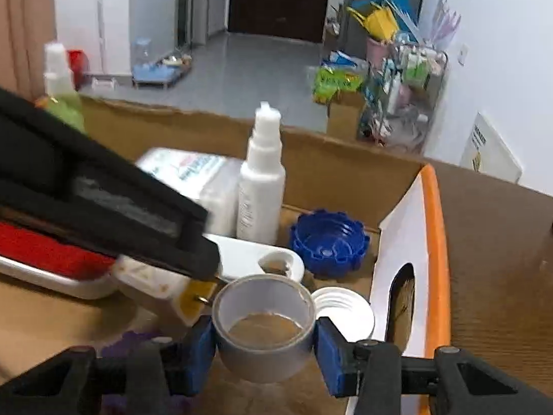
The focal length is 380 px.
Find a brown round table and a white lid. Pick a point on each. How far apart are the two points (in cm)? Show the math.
Brown round table: at (542, 327), depth ~ 22.9 cm
White lid: at (343, 307), depth ~ 21.3 cm
Difference across the image ~ 17.5 cm
Depth difference = 22.9 - 21.3 = 1.6 cm
Total distance = sqrt(difference across the image**2 + depth difference**2) = sqrt(17.5**2 + 1.6**2) = 17.6 cm
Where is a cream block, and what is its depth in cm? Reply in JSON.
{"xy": [158, 281], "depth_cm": 18.0}
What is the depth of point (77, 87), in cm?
250.6
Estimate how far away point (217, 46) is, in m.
3.614
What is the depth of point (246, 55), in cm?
338.7
